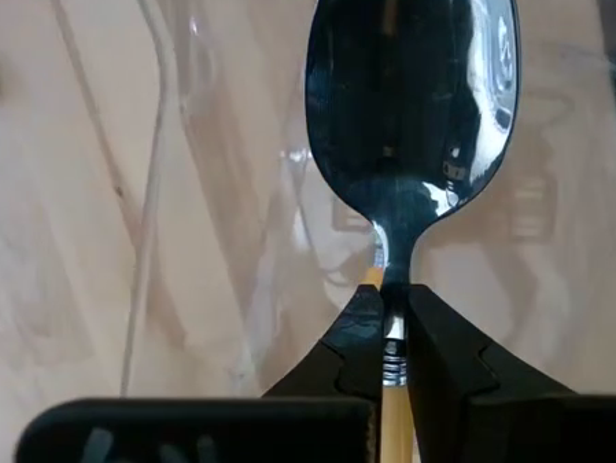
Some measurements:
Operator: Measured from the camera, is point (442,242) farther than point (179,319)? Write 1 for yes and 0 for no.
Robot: 0
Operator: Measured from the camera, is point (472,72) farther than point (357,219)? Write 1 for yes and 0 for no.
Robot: 0
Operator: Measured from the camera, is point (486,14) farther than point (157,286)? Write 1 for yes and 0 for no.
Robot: 0
